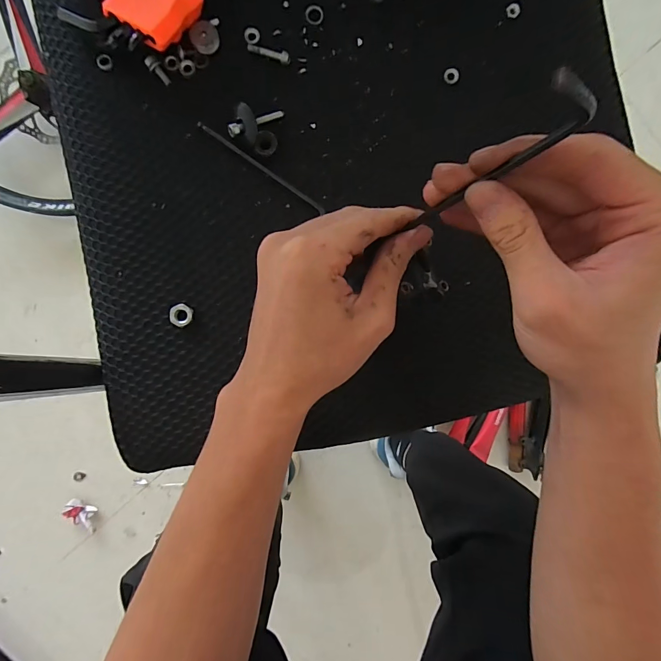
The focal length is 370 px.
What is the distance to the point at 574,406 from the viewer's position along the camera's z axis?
0.18m

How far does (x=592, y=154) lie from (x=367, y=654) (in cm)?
97.7

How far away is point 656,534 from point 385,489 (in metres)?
0.63

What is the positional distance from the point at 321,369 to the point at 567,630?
0.20m

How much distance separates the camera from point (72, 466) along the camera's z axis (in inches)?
28.79

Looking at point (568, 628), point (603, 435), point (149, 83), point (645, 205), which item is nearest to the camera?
point (645, 205)

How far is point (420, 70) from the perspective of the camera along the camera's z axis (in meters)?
0.30

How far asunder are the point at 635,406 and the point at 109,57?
1.326ft

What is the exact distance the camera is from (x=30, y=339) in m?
0.71

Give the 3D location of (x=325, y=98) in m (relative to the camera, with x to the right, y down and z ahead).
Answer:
(-0.004, -0.185, 0.293)

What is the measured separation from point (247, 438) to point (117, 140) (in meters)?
0.25

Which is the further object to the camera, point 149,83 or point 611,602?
point 149,83

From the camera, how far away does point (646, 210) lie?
140 millimetres

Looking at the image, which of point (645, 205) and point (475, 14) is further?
point (475, 14)

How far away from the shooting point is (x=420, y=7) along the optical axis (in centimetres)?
29.4

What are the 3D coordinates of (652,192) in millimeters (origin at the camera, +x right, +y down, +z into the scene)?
(122, -52, 139)

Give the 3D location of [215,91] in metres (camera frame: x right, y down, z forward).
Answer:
(-0.089, -0.186, 0.285)

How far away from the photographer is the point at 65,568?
744 mm

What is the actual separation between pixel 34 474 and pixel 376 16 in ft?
3.06

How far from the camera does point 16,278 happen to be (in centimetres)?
72.8

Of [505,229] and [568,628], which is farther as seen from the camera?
[568,628]

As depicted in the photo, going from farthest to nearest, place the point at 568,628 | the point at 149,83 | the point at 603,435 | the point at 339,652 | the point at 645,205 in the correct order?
the point at 339,652, the point at 149,83, the point at 568,628, the point at 603,435, the point at 645,205

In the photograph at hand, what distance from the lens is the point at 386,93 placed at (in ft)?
0.97
